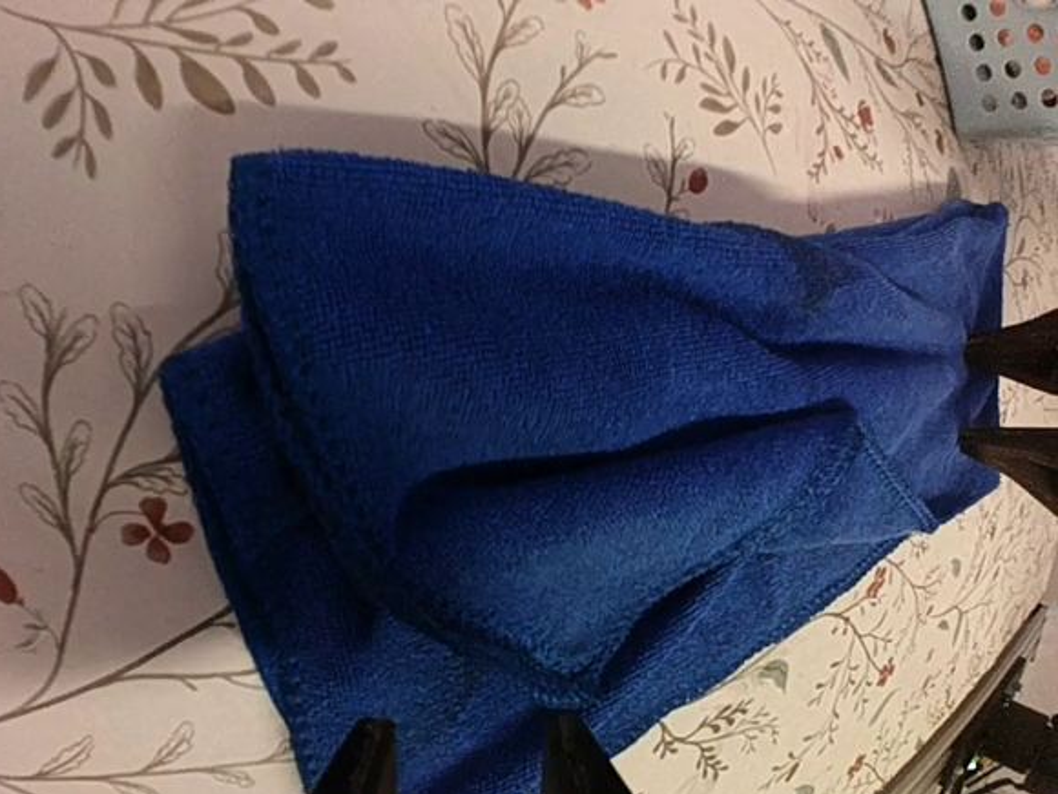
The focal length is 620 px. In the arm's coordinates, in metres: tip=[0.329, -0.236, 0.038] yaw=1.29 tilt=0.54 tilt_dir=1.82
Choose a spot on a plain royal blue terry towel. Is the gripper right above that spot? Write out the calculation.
Plain royal blue terry towel: at (533, 448)
Where the gripper would land: (404, 662)
Error right in the image: about 0.024 m
Error up in the image: about 0.044 m
Image right, in the arm's axes = (cos(yaw), sin(yaw)) = (cos(1.29), sin(1.29)) = (0.277, 0.961)
Image up, in the arm's axes = (-sin(yaw), cos(yaw)) = (-0.961, 0.277)
Move = error right * image right + error up * image up = 0.024 * (0.277, 0.961) + 0.044 * (-0.961, 0.277) = (-0.036, 0.035) m
Target = tip + move = (0.329, -0.236) + (-0.036, 0.035) = (0.293, -0.201) m
Length of the move = sqrt((-0.036)^2 + 0.035^2) = 0.050 m
Lined up (within 0.02 m)? 0.050 >= 0.02, so no
